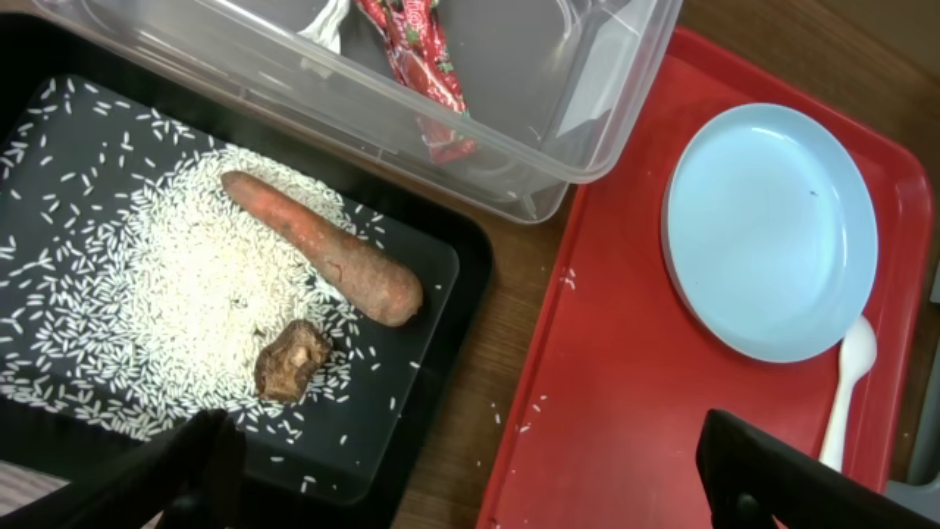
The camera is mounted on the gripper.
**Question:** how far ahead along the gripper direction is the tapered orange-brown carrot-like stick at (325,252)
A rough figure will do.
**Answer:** About 161 mm

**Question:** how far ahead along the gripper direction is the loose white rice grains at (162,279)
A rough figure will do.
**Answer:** About 157 mm

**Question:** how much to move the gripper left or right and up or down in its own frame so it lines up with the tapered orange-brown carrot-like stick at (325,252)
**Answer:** Left 77 mm, down 33 mm

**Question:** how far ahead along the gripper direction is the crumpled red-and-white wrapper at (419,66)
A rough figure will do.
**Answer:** About 241 mm

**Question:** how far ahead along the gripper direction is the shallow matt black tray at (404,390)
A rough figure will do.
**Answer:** About 154 mm

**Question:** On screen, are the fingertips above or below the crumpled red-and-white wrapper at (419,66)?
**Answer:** Below

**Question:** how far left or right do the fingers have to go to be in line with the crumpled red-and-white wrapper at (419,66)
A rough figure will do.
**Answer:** Left 31 mm

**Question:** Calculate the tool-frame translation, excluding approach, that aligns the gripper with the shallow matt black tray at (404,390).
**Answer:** Left 39 mm, down 121 mm

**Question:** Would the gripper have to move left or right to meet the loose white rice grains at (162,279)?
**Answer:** Left

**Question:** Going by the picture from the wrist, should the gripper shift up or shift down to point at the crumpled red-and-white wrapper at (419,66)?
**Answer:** Up

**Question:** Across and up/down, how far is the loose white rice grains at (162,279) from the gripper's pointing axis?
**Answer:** Left 168 mm, down 48 mm

